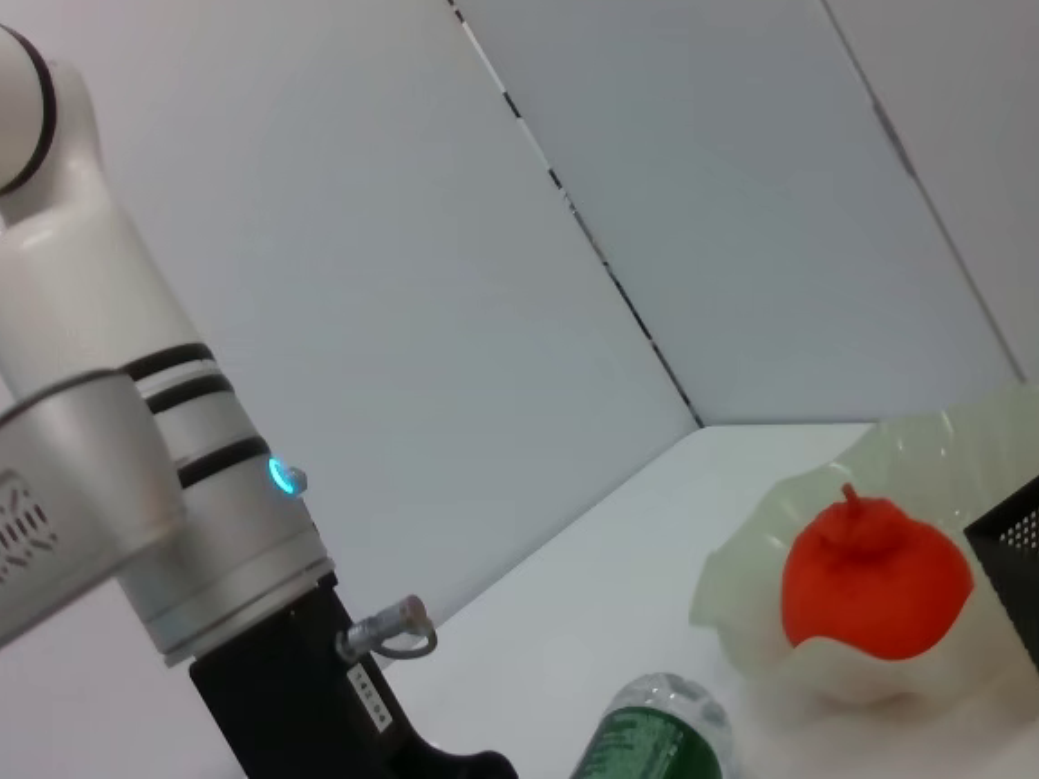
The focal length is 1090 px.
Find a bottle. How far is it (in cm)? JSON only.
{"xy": [664, 729], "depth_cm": 44.9}
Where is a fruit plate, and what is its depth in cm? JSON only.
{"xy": [947, 463], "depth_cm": 58.5}
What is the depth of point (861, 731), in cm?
47.3
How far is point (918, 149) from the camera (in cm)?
60.6
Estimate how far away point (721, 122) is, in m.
0.737
